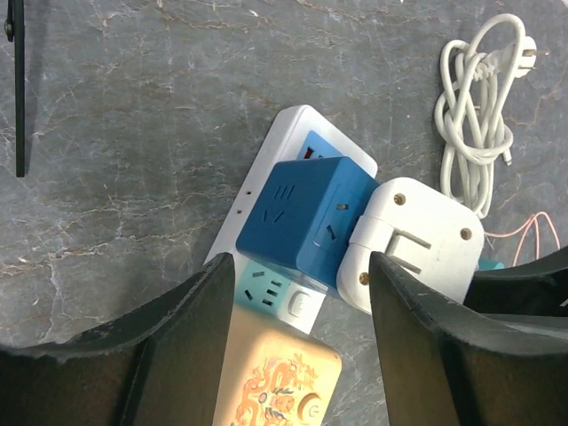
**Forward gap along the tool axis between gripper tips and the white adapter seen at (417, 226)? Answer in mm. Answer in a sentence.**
To be level with the white adapter seen at (417, 226), the gripper must still advance 25 mm.

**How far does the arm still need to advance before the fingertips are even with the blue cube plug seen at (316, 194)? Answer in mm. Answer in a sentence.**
Counting only the direction the gripper points, the blue cube plug seen at (316, 194) is ahead of the jaw tips by 39 mm.

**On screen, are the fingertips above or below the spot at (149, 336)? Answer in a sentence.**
In the picture, the fingertips are above the spot at (149, 336).

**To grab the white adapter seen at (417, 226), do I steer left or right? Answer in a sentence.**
To bring the tool in line with the white adapter seen at (417, 226), nudge it right.

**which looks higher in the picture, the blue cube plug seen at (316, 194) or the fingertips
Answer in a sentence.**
In the picture, the blue cube plug seen at (316, 194) appears higher than the fingertips.

